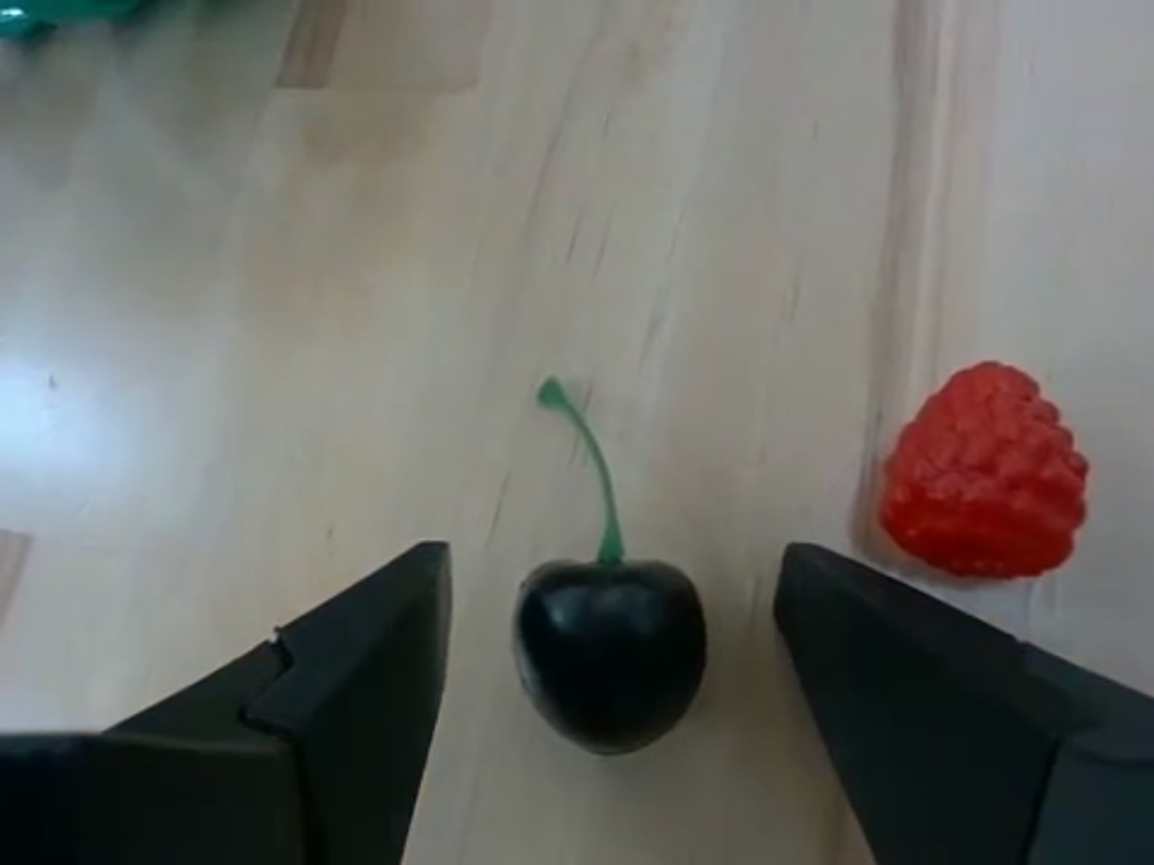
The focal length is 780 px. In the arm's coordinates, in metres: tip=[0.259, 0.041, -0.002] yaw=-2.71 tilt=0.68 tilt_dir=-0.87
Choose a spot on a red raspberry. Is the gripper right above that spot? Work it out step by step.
Red raspberry: at (984, 474)
Where the gripper would land: (622, 576)
Gap right in the image: about 0.044 m
Gap up in the image: about 0.008 m
Image right, in the arm's axes = (cos(yaw), sin(yaw)) = (cos(-2.71), sin(-2.71)) = (-0.908, -0.418)
Image up, in the arm's axes = (-sin(yaw), cos(yaw)) = (0.418, -0.908)
Move = gap right * image right + gap up * image up = 0.044 * (-0.908, -0.418) + 0.008 * (0.418, -0.908) = (-0.037, -0.026) m
Target = tip + move = (0.259, 0.041) + (-0.037, -0.026) = (0.222, 0.015) m
Distance to move = sqrt((-0.037)^2 + (-0.026)^2) = 0.045 m
Lined up (within 0.02 m)? 0.045 >= 0.02, so no
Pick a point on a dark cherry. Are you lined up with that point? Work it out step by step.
Dark cherry: at (609, 652)
Where the gripper would land: (622, 576)
Gap right in the image: about 0.000 m
Gap up in the image: about -0.011 m
Image right, in the arm's axes = (cos(yaw), sin(yaw)) = (cos(-2.71), sin(-2.71)) = (-0.908, -0.418)
Image up, in the arm's axes = (-sin(yaw), cos(yaw)) = (0.418, -0.908)
Move = gap right * image right + gap up * image up = 0.000 * (-0.908, -0.418) + (-0.011) * (0.418, -0.908) = (-0.005, 0.010) m
Target = tip + move = (0.259, 0.041) + (-0.005, 0.010) = (0.254, 0.051) m
Distance to move = sqrt((-0.005)^2 + 0.010^2) = 0.011 m
Lined up (within 0.02 m)? 0.011 < 0.02, so yes
